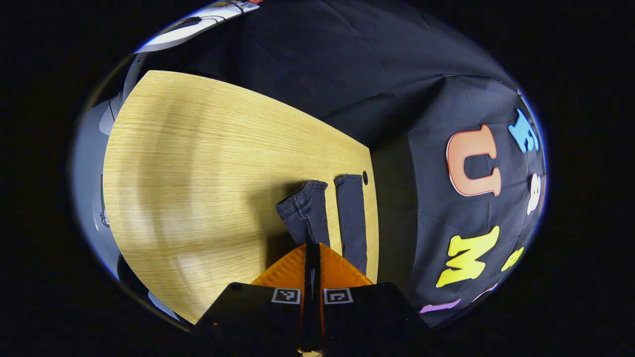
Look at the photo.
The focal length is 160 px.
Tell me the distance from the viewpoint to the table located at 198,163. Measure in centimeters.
12.2 cm
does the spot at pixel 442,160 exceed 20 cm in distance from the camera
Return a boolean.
true
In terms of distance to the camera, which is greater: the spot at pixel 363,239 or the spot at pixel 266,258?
the spot at pixel 363,239
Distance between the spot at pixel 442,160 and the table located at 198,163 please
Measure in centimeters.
66.3 cm
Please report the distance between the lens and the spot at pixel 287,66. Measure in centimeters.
40.0 cm
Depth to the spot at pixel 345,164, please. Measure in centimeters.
40.0 cm
